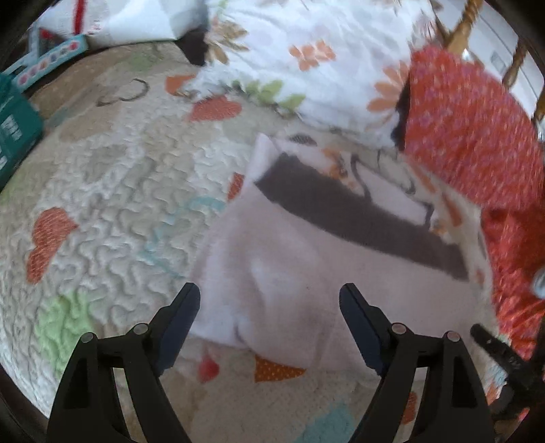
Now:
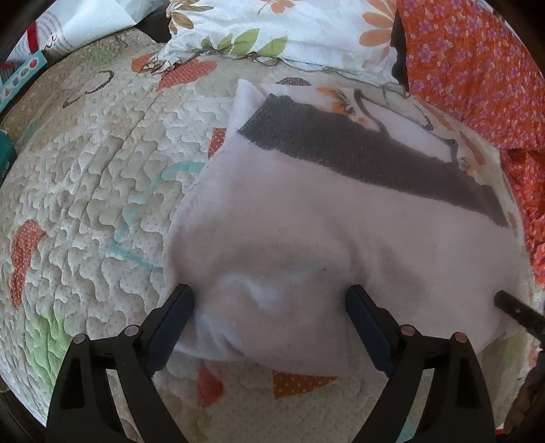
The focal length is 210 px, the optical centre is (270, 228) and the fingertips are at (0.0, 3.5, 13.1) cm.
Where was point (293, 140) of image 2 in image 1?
[293, 196]
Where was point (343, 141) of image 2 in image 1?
[332, 203]
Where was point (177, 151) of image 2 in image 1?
[203, 186]
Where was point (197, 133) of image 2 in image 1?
[220, 174]
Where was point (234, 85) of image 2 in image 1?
[254, 134]
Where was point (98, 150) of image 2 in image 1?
[134, 166]
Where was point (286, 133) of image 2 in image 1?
[289, 189]
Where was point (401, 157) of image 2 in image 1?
[376, 219]
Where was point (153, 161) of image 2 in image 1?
[182, 190]
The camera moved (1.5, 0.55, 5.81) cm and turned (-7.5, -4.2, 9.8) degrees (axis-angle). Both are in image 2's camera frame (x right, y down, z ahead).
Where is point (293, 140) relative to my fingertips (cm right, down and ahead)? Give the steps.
In image 1: (293, 196)
Lens distortion: too large to triangulate
Estimated depth ≈ 17.4 cm
Right of the camera ≈ 2.1 cm
Down from the camera ≈ -7.8 cm
From the fingertips = (right, down, depth) - fingertips = (2.1, -7.8, 17.4) - (0.0, 3.5, 13.1) = (2.1, -11.3, 4.3) cm
Between the fingers? no
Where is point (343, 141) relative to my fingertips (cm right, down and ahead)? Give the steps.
In image 1: (332, 203)
Lens distortion: too large to triangulate
Estimated depth ≈ 18.0 cm
Right of the camera ≈ 7.1 cm
Down from the camera ≈ -8.3 cm
From the fingertips = (right, down, depth) - fingertips = (7.1, -8.3, 18.0) - (0.0, 3.5, 13.1) = (7.1, -11.8, 4.9) cm
Between the fingers? no
